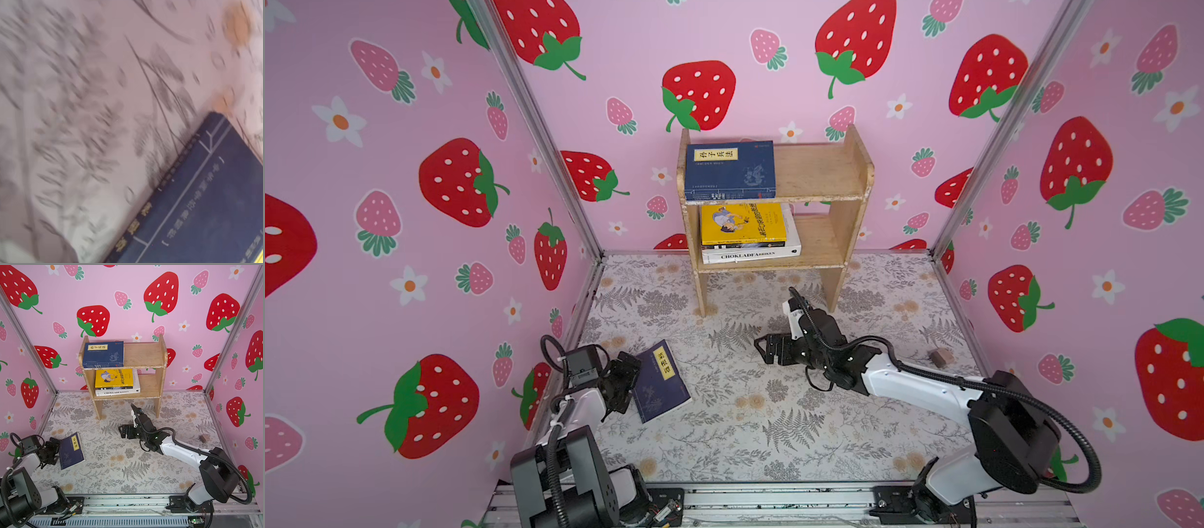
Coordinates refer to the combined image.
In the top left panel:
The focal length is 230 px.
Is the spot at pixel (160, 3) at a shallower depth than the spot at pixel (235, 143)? yes
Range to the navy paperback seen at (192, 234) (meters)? 0.112 meters
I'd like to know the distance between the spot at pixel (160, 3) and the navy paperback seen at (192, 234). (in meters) 0.099 meters
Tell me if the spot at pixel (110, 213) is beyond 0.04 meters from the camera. yes
